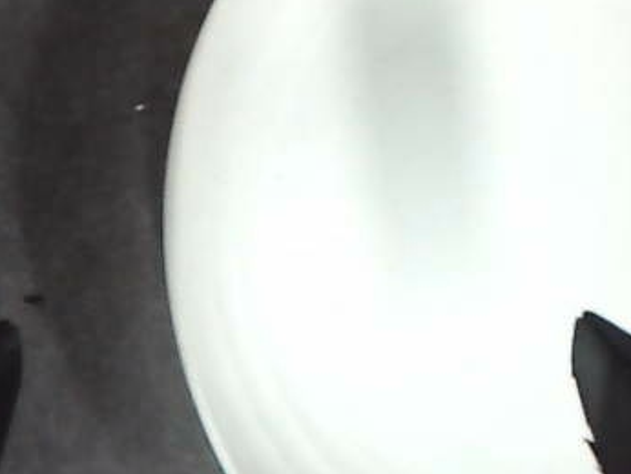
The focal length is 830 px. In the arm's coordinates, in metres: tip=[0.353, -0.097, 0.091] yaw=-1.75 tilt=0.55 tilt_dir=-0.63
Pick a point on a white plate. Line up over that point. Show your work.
White plate: pixel (531, 66)
Spot straight below the gripper: (237, 313)
Error right in the picture ≈ 0.079 m
Error up in the picture ≈ 0.060 m
Picture right, in the arm's axes = (cos(yaw), sin(yaw)) = (cos(-1.75), sin(-1.75)) = (-0.178, -0.984)
Picture up, in the arm's axes = (-sin(yaw), cos(yaw)) = (0.984, -0.178)
Move = error right * picture right + error up * picture up = 0.079 * (-0.178, -0.984) + 0.060 * (0.984, -0.178) = (0.045, -0.088) m
Goal = tip + move = (0.353, -0.097) + (0.045, -0.088) = (0.398, -0.185) m
Length of the move = sqrt(0.045^2 + (-0.088)^2) = 0.099 m
Lined up before moving (within 0.02 m)? 0.099 >= 0.02, so no
